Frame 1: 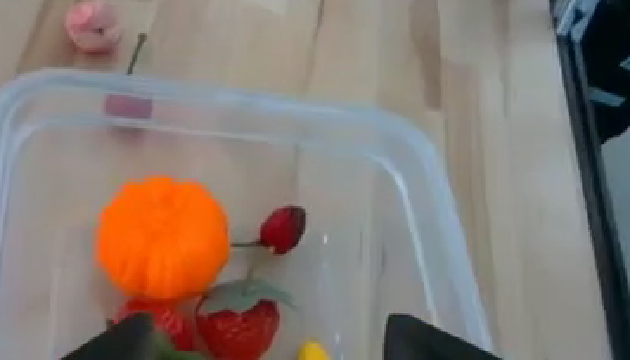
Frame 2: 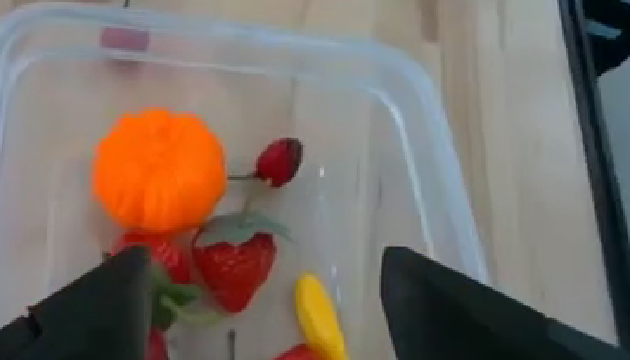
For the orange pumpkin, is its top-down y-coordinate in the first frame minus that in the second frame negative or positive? positive
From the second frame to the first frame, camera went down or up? up
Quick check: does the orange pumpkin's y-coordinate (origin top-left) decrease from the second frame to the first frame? no
